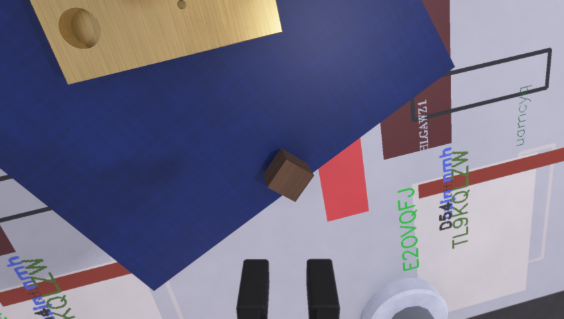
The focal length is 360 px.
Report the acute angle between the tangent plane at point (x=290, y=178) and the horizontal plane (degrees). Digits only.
0
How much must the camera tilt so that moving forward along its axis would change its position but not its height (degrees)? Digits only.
67
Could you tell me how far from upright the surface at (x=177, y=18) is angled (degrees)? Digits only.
90
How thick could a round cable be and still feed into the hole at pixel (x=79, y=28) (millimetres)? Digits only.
23
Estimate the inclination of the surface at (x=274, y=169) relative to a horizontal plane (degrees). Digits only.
90
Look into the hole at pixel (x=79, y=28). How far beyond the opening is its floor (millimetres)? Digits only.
19
